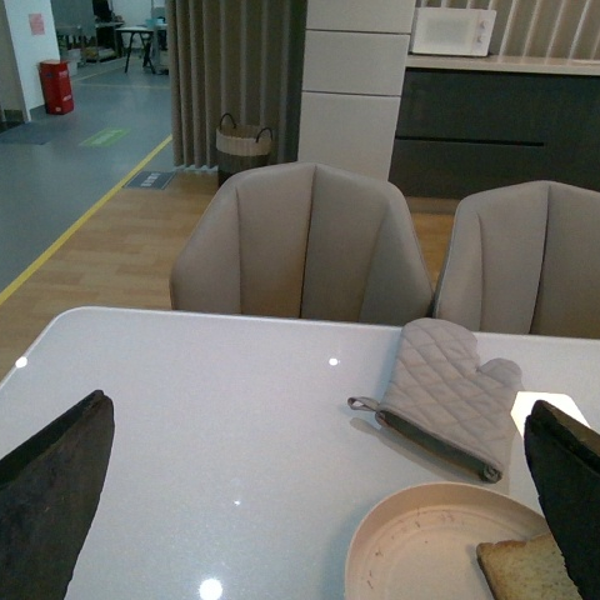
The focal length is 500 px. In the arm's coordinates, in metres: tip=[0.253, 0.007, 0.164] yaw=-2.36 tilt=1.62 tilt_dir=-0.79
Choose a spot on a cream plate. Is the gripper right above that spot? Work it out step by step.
Cream plate: at (420, 550)
Where the gripper would land: below the image
Offset right in the image ≈ 0.135 m
Offset up in the image ≈ 0.210 m
Image right, in the arm's axes = (cos(yaw), sin(yaw)) = (cos(-2.36), sin(-2.36)) = (-0.710, -0.704)
Image up, in the arm's axes = (-sin(yaw), cos(yaw)) = (0.704, -0.710)
Move = offset right × image right + offset up × image up = 0.135 × (-0.710, -0.704) + 0.210 × (0.704, -0.710) = (0.052, -0.244) m
Target = tip + move = (0.253, 0.007) + (0.052, -0.244) = (0.305, -0.237) m
Distance to move = √(0.052² + (-0.244)²) = 0.249 m
Lined up (within 0.02 m)? 0.249 ≥ 0.02, so no
